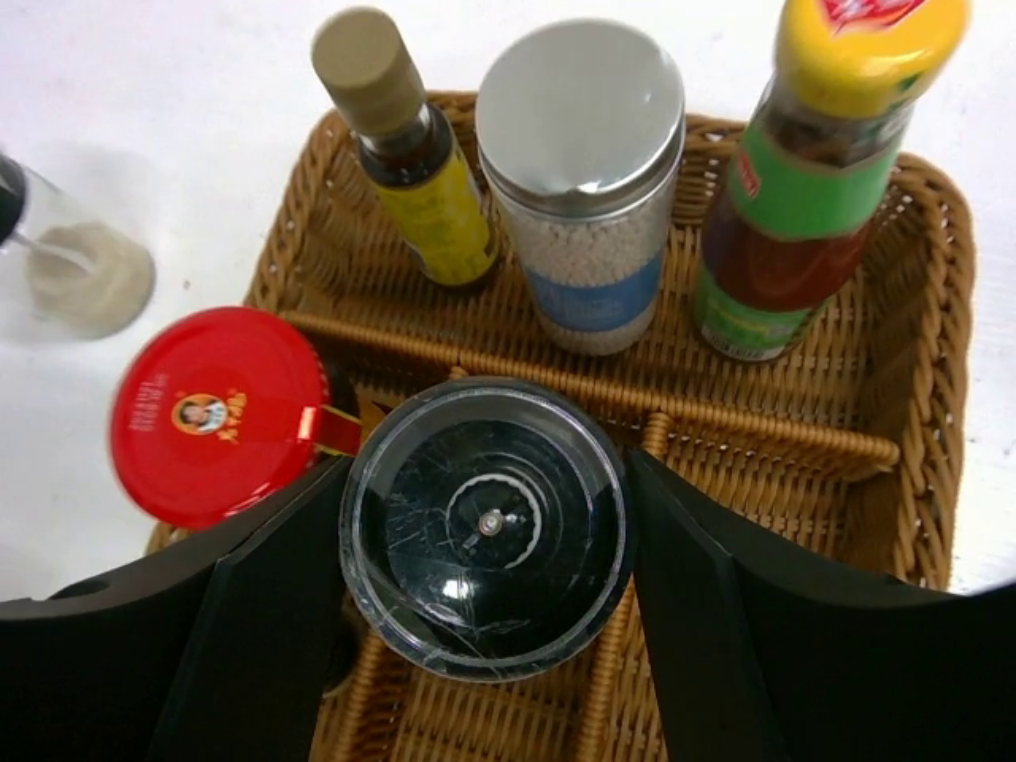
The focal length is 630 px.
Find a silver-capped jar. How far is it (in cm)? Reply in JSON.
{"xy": [580, 177], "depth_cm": 16.5}
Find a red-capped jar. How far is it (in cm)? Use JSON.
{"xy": [218, 413], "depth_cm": 17.6}
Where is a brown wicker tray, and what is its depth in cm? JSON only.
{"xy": [912, 397], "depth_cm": 23.1}
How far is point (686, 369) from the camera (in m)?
0.298
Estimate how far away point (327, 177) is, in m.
0.302
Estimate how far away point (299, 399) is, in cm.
17.4
